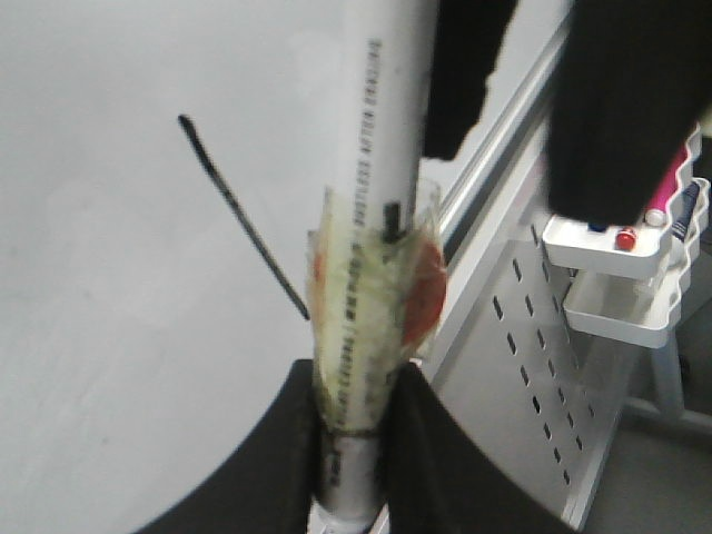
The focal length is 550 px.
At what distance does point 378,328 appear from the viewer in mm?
91

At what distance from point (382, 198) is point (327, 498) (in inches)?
2.33

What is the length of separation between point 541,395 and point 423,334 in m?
0.41

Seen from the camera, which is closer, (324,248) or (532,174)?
(324,248)

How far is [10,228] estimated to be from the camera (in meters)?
0.16

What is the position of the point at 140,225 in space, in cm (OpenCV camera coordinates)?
(-7.3, -0.7, 18.6)

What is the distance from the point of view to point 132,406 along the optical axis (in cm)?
18.9

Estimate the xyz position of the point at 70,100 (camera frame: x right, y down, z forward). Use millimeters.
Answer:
(-86, -43, 166)

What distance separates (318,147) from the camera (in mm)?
245

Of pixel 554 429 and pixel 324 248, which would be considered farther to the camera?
pixel 554 429

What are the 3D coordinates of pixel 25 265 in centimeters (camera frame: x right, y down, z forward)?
(-9.6, 0.6, 16.1)

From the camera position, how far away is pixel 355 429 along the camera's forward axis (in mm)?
97

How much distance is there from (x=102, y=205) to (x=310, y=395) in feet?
0.38

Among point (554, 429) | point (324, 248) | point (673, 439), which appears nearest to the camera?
point (324, 248)

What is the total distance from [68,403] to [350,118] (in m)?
0.15

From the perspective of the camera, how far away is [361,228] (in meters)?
0.09

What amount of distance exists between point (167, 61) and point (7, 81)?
0.166 ft

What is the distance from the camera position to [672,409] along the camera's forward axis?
92.1 cm

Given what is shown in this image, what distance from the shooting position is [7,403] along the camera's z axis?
0.523 ft

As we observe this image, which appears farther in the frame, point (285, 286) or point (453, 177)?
point (453, 177)

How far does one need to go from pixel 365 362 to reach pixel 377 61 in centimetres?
4.8

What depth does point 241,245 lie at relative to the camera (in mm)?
217

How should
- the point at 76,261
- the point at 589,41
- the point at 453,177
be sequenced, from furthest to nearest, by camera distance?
the point at 453,177 > the point at 76,261 > the point at 589,41
